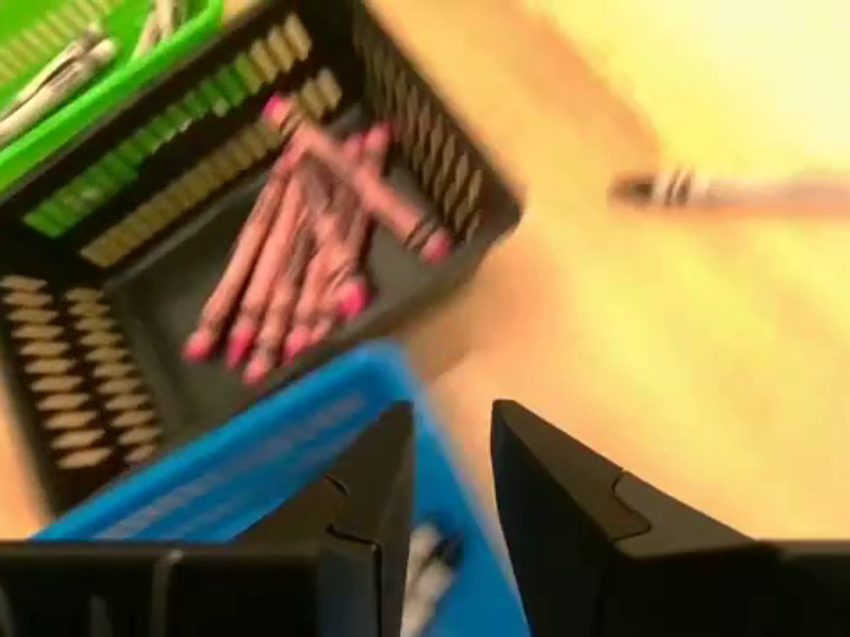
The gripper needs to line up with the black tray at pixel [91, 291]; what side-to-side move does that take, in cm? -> 13.2 cm left
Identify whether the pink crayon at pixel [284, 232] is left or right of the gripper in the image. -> left
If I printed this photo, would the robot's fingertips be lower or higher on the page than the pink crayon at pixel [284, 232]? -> lower
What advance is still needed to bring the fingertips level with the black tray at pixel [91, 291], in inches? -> 4.6 in
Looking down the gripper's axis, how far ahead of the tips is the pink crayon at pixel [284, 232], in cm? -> 10.9 cm
